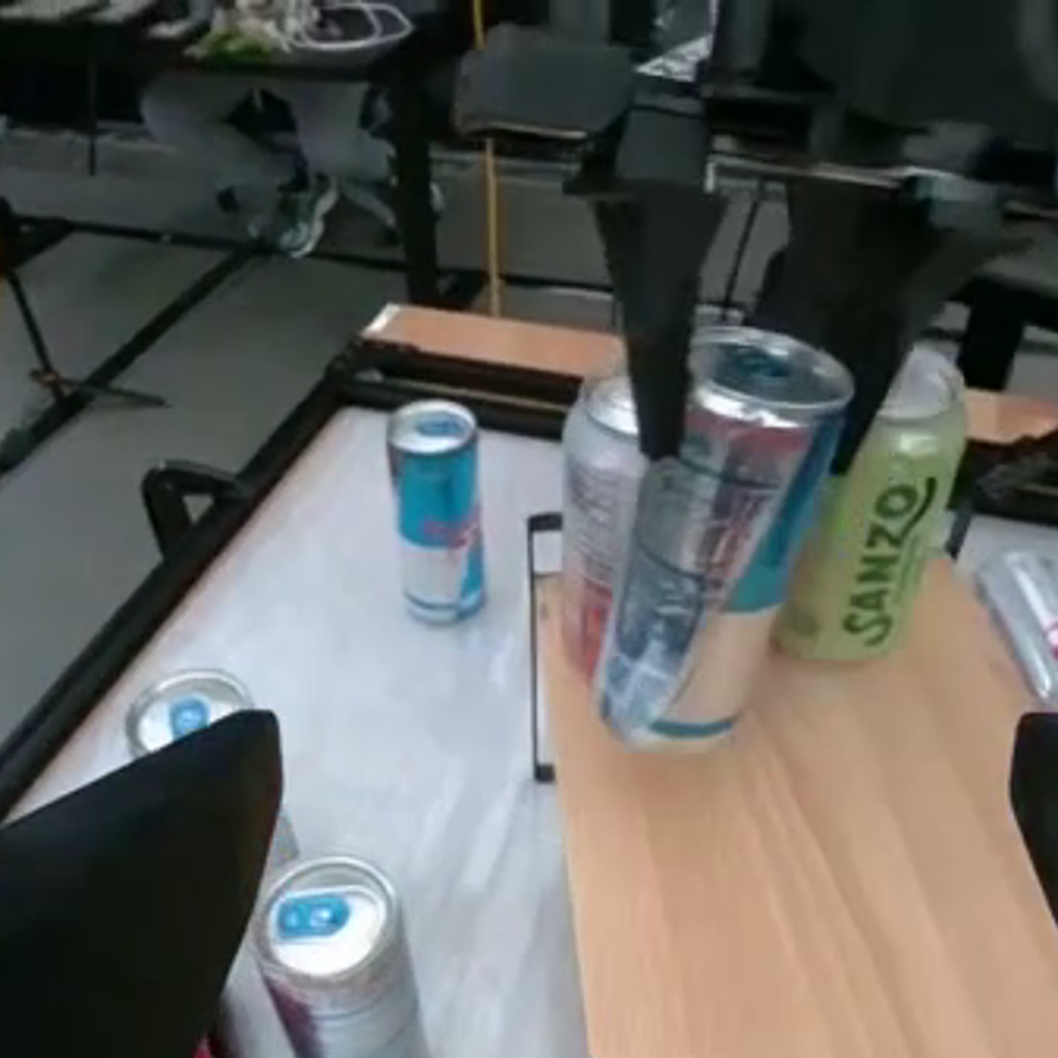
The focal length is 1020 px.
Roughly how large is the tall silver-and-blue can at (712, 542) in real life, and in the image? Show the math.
Physical size ~ 14.0 cm
Endpoints: (646, 745), (780, 337)
Size in pixels = sqrt((780 - 646)**2 + (745 - 337)**2) = 429 px
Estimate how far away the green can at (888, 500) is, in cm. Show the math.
Physical size ~ 12.4 cm
Endpoints: (834, 657), (939, 355)
Size in pixels = sqrt((939 - 834)**2 + (657 - 355)**2) = 320 px
Distance from the camera = focal length * physical size / size in pixels = 1020 * 12.4 / 320 = 39.5 cm
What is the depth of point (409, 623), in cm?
65.3
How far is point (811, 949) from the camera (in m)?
0.332
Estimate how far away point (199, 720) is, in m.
0.423
